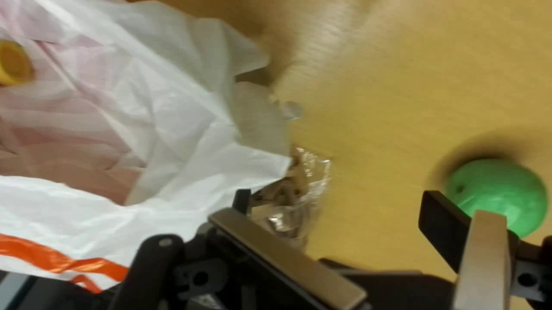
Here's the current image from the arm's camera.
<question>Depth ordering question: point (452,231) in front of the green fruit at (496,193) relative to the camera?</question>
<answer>Yep</answer>
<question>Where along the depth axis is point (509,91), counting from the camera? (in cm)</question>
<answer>Approximately 27.6 cm</answer>
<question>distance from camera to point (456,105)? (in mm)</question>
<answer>Approximately 290 mm</answer>
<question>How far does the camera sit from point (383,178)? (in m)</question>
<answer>Approximately 0.361 m</answer>
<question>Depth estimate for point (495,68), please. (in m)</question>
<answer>Approximately 0.264 m</answer>
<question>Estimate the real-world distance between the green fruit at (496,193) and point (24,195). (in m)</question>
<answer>Approximately 0.386 m</answer>
